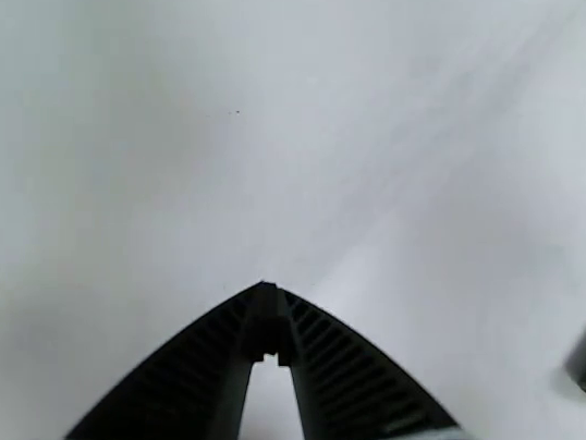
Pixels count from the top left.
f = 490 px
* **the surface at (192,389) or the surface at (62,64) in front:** the surface at (192,389)
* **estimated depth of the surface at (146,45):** 26.0cm
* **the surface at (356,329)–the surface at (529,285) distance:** 8.7cm
